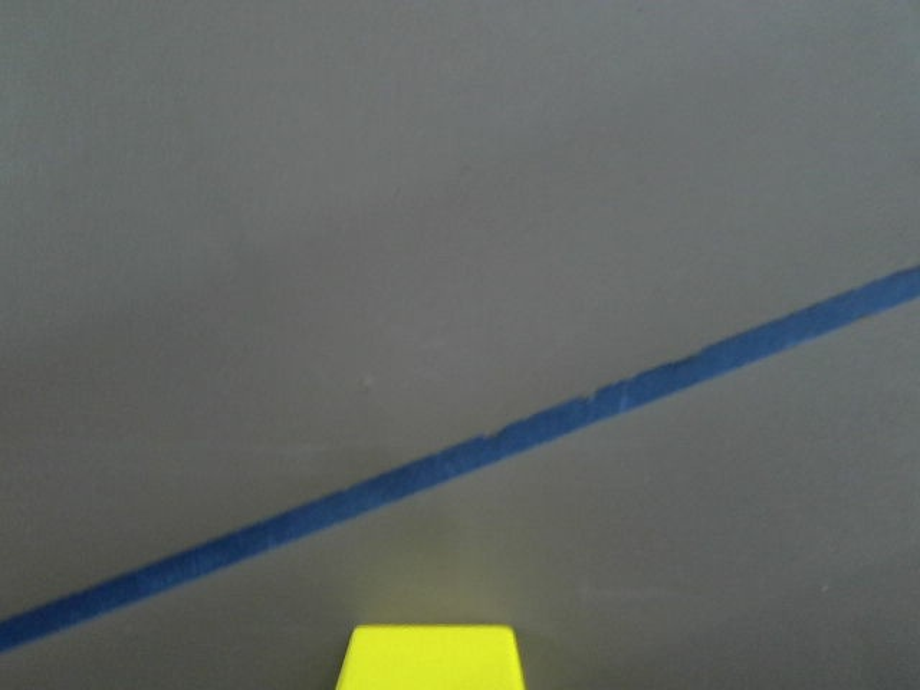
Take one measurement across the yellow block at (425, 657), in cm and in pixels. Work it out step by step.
Physical span ≈ 4.9 cm
Edge pixels: (345, 657), (518, 657)
Span in pixels = 518 − 345 = 173 px
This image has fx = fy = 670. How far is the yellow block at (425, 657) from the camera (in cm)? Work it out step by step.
Depth = focal length × physical span ÷ span in pixels = 670 × 4.9 ÷ 173 = 19.0 cm
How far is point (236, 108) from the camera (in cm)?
19.5
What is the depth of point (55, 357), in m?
0.20
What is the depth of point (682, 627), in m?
0.21
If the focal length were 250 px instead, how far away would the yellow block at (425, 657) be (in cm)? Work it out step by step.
Depth = focal length × physical span ÷ span in pixels = 250 × 4.9 ÷ 173 = 7.1 cm
